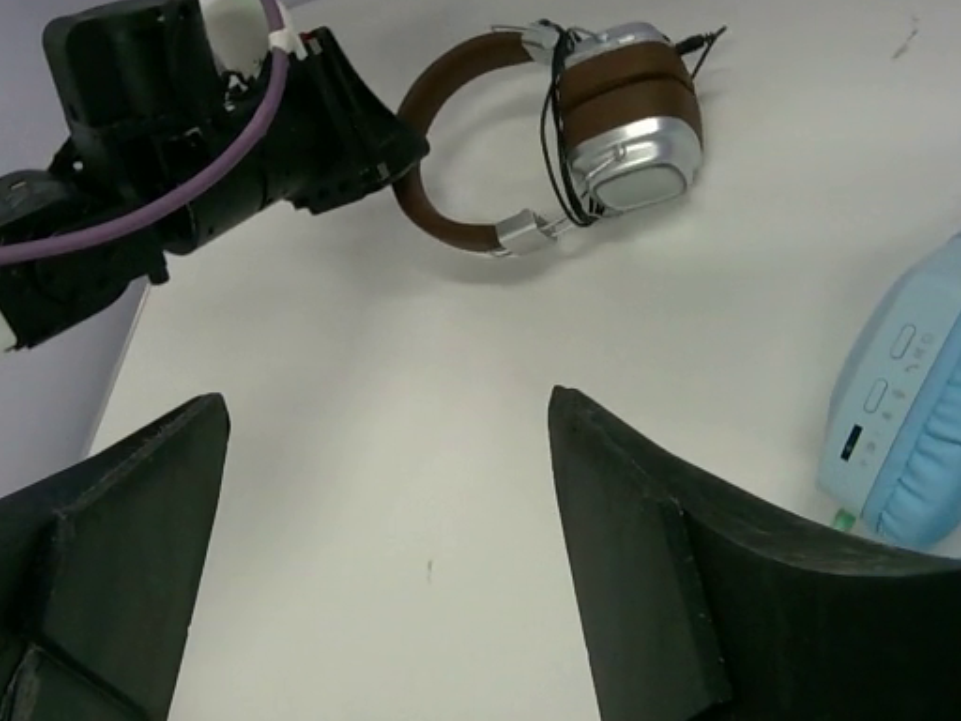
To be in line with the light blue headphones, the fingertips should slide 6.9 inches to the right.
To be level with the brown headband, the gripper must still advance 10.3 inches.
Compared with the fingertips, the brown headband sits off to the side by 4.5 inches to the right.
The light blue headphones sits 9.7 inches from the camera.
